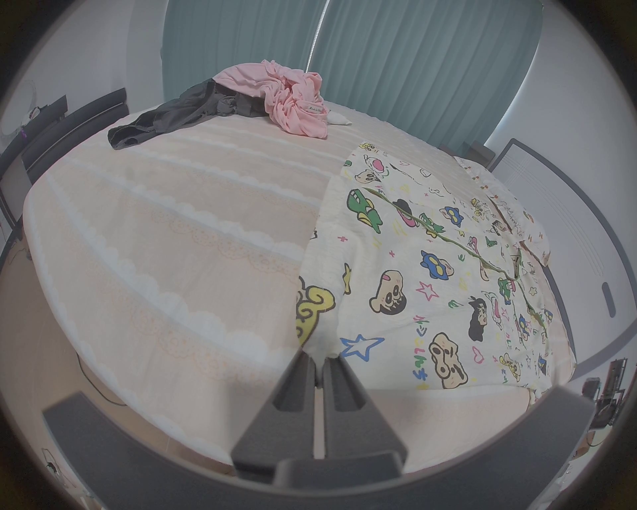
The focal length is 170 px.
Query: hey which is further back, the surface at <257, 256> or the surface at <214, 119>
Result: surface at <214, 119>
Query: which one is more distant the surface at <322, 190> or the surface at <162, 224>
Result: surface at <322, 190>
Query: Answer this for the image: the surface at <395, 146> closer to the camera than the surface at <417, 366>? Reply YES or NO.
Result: NO
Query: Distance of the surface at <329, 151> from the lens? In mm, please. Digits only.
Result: 300
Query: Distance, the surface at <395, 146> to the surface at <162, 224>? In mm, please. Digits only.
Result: 647
